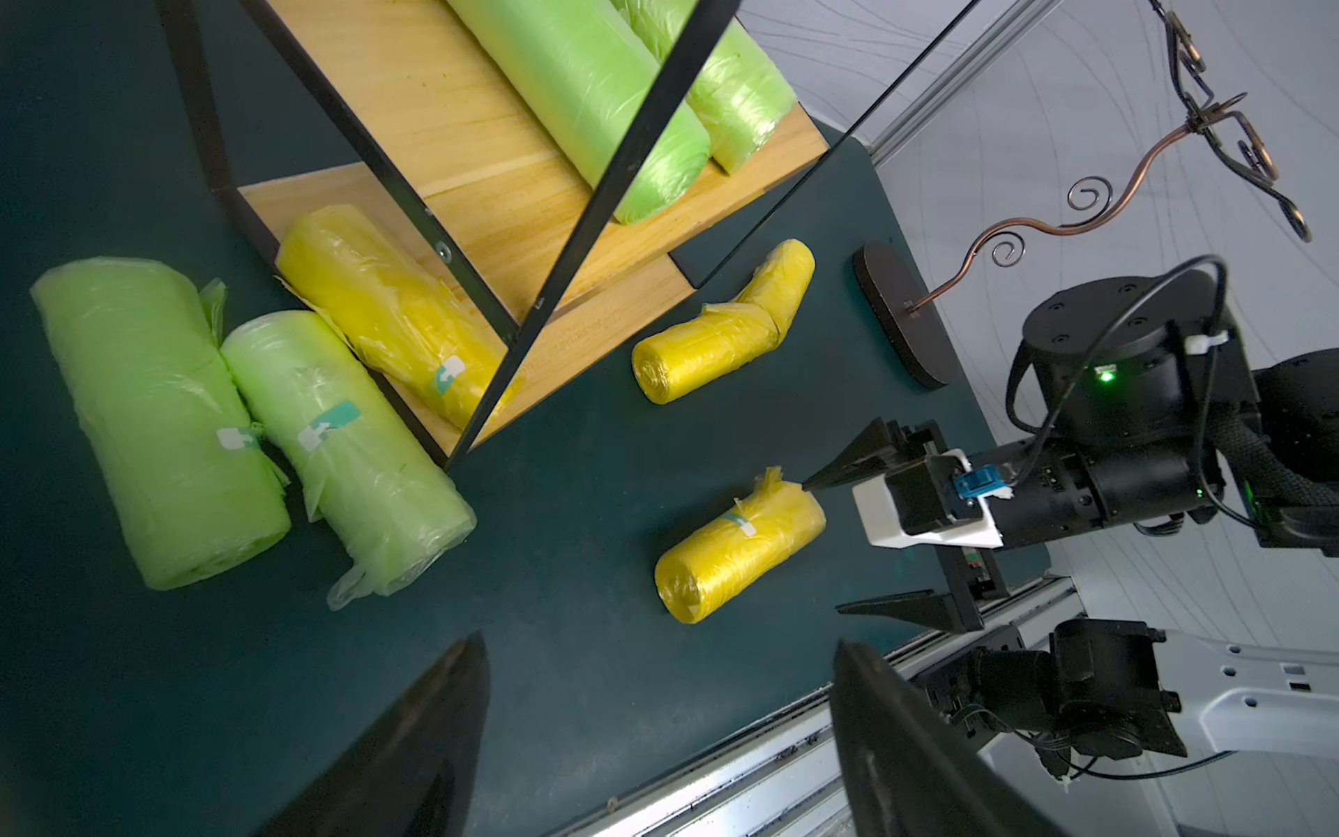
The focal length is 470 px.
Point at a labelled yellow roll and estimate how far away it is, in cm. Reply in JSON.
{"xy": [774, 521], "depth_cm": 34.9}
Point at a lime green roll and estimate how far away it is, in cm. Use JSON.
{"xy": [132, 335], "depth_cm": 19.8}
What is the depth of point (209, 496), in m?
0.193
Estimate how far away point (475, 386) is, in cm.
25.1
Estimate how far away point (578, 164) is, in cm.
18.0
